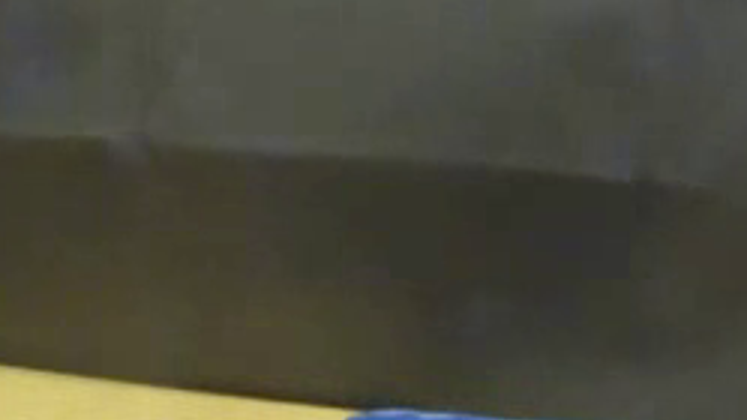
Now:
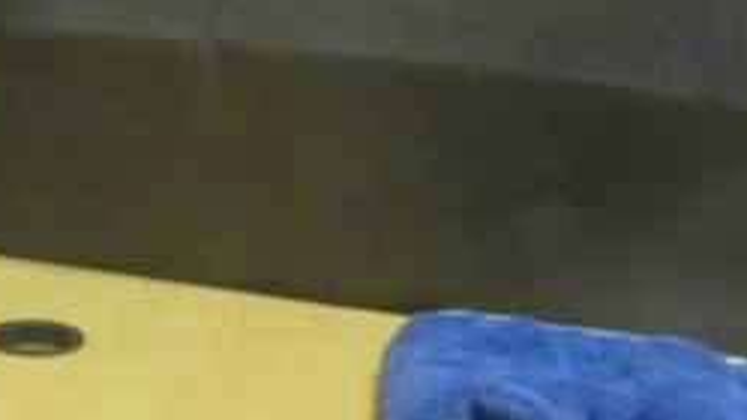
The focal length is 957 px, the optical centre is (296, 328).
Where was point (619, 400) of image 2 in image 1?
out of view
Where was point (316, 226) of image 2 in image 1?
[253, 320]
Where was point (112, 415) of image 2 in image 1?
out of view
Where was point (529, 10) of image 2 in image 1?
[460, 95]
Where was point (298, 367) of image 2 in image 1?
out of view
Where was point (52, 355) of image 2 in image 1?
out of view
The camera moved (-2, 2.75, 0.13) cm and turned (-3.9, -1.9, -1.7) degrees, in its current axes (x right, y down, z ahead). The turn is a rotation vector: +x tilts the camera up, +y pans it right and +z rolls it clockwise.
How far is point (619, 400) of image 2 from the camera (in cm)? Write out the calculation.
Match in image 1: out of view, so can't triangulate
Depth by eye ≈ 45.2 cm
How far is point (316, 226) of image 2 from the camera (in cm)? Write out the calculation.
Match in image 1: (253, 320)
Lens distortion: too large to triangulate
Depth by eye ≈ 63.7 cm
